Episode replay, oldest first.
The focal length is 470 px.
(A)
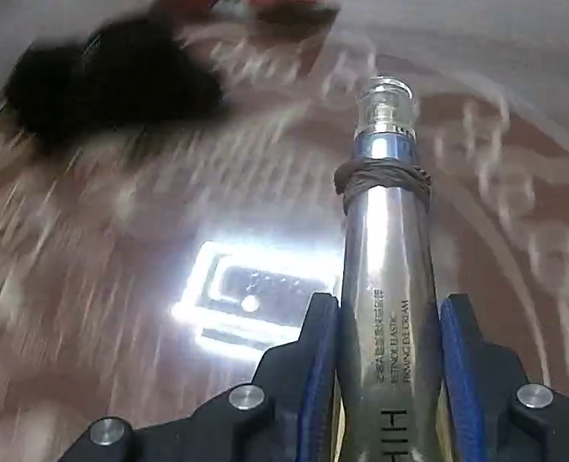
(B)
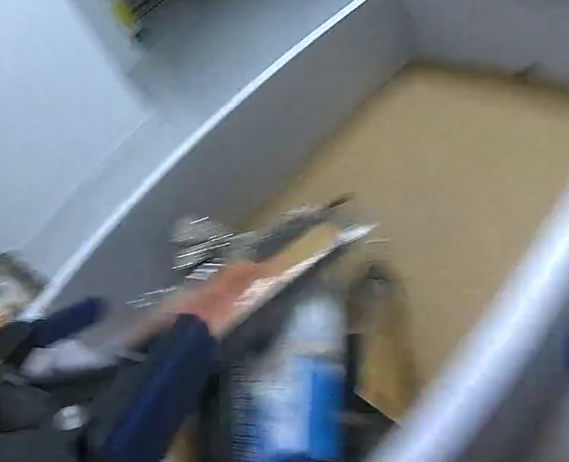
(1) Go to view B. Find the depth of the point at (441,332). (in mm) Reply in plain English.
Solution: Roughly 295mm from the viewpoint.
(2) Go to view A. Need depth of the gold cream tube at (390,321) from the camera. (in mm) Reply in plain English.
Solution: Close to 111mm.
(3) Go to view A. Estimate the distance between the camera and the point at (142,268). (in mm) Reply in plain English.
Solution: That's 150mm.
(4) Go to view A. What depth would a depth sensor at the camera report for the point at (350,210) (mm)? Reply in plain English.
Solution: Around 137mm.
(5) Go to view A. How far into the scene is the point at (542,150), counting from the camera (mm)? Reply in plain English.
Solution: Roughly 148mm.
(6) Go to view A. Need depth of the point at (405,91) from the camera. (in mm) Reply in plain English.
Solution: 159mm, roughly.
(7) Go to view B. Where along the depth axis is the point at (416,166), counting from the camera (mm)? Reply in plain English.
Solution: Roughly 401mm.
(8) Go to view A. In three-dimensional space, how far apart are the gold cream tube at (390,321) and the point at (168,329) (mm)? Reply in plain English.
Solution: Around 67mm.
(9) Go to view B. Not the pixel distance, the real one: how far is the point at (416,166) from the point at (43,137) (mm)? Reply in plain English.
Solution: About 2382mm, straight-line.
